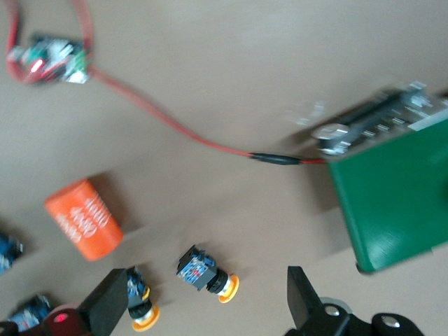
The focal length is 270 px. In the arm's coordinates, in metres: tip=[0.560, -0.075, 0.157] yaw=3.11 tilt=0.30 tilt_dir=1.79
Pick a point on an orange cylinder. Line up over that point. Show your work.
Orange cylinder: pixel (77, 208)
Going straight down, the gripper lands at: (206, 172)
Gap right in the picture ≈ -0.135 m
Gap up in the picture ≈ -0.017 m
Picture right, in the arm's axes = (cos(yaw), sin(yaw)) = (cos(3.11), sin(3.11)) = (-1.000, 0.032)
Picture up, in the arm's axes = (-sin(yaw), cos(yaw)) = (-0.032, -1.000)
Move = gap right × picture right + gap up × picture up = -0.135 × (-1.000, 0.032) + (-0.017) × (-0.032, -1.000) = (0.136, 0.013) m
Goal = tip + move = (0.560, -0.075) + (0.136, 0.013) = (0.696, -0.062) m
Distance to move = √(0.136² + 0.013²) = 0.137 m
Already lined up (within 0.02 m)? 0.137 ≥ 0.02, so no
